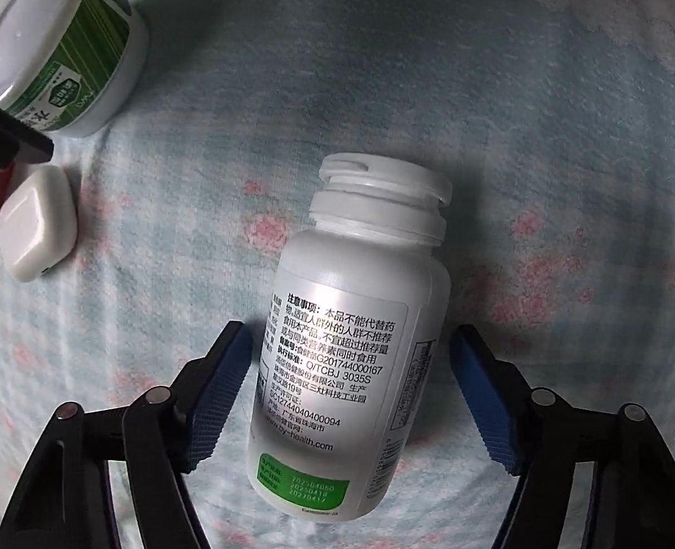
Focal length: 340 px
camera range to the point at x=478, y=395 ... 9.0 cm.
camera range to the point at x=345, y=77 ... 10.4 cm.
the point at x=144, y=43 depth (from camera) ... 10.2 cm.
est. distance the point at x=570, y=264 to the point at x=107, y=49 ... 19.2 cm.
